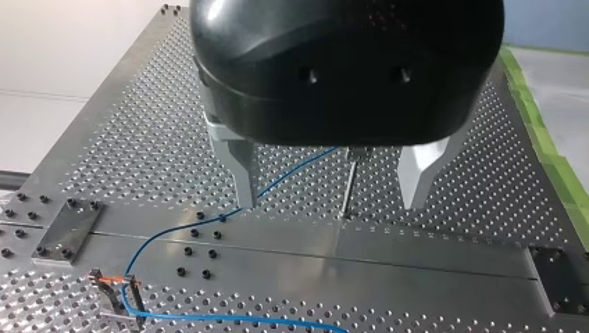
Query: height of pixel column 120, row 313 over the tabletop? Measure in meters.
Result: 0.120
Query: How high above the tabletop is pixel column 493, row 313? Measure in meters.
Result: 0.000
